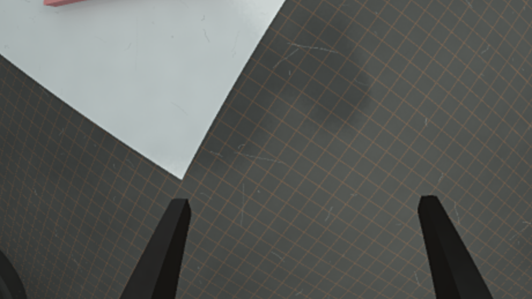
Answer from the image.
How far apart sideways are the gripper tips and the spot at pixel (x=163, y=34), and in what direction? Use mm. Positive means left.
75

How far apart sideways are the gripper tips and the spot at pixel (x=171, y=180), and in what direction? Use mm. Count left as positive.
76

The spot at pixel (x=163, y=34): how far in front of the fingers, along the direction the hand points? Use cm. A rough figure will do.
9

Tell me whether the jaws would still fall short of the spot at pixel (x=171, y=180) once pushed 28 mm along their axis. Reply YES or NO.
YES.

